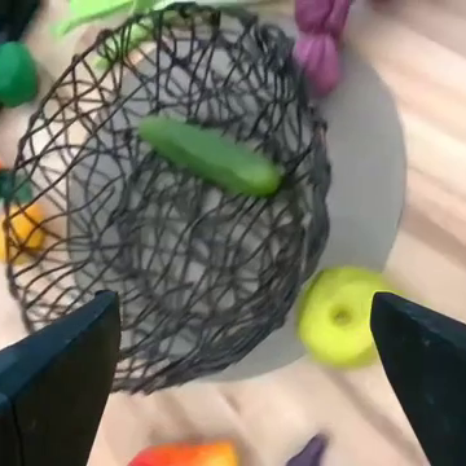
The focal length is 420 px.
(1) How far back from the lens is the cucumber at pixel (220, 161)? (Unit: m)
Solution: 0.376 meters
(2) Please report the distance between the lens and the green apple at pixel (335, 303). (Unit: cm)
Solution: 28.7 centimeters
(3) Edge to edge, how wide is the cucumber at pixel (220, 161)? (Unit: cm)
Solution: 4.3 centimeters
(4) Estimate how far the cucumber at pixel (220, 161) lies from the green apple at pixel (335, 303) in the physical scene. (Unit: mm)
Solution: 164 millimeters
